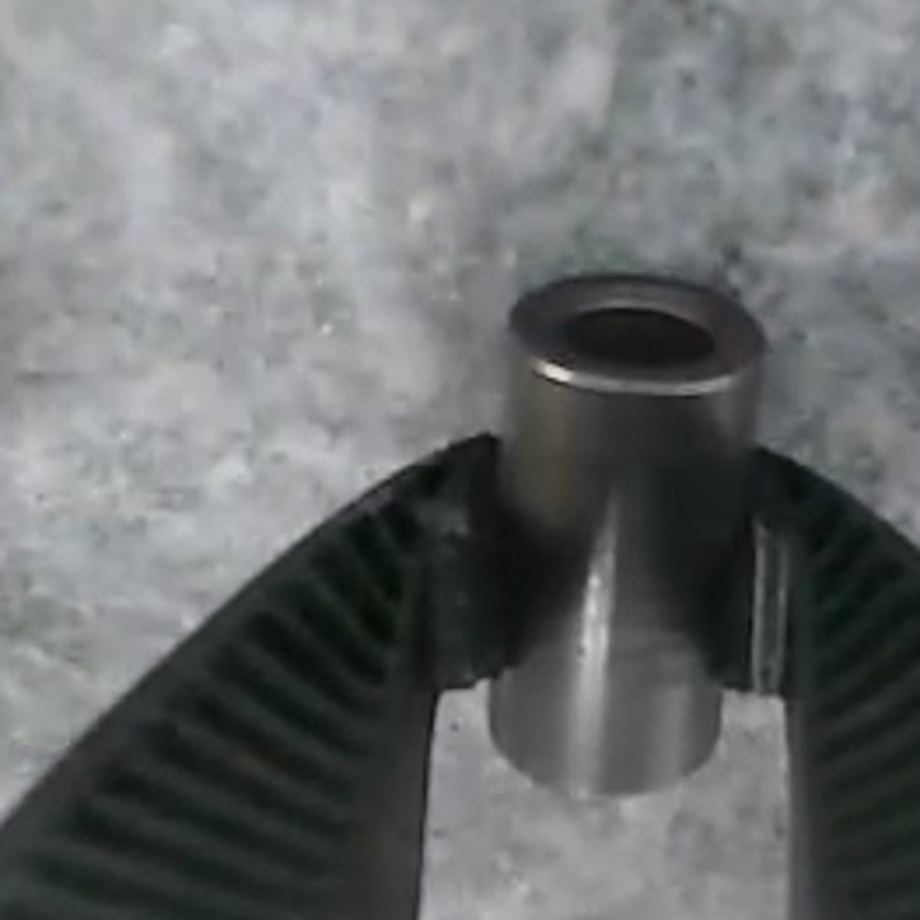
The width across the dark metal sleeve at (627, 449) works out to 1.6 centimeters.
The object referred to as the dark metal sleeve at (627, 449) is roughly 3.9 centimeters long.
